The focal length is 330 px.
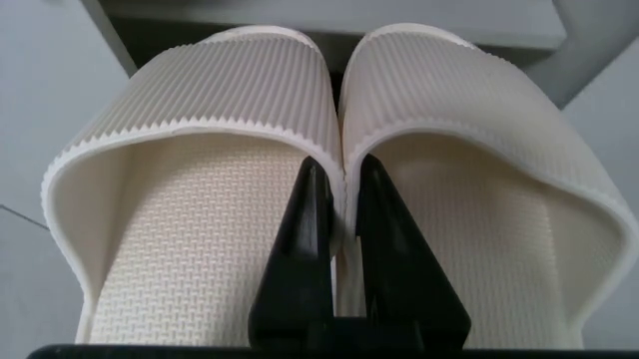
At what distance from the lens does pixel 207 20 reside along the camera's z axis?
9.68 inches

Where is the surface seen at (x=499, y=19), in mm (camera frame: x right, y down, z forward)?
(139, -119, 249)

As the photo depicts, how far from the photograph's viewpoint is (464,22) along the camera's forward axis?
0.814 ft

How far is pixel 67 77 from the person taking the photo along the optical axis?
221 millimetres

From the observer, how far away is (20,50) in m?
0.203

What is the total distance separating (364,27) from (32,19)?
0.206 metres

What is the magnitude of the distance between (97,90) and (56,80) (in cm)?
2.5

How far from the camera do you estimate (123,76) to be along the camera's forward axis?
0.722ft

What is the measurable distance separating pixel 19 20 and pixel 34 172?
0.686ft

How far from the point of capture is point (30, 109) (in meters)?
0.250

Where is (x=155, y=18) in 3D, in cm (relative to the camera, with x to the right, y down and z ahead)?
(-11.9, -11.6, 24.2)

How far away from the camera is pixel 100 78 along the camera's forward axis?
222 mm

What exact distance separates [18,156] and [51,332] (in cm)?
60.7

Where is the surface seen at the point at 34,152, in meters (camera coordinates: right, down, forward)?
(-0.259, -0.022, 0.302)

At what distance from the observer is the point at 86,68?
21.5 centimetres

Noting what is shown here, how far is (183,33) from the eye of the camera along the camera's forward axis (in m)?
0.253
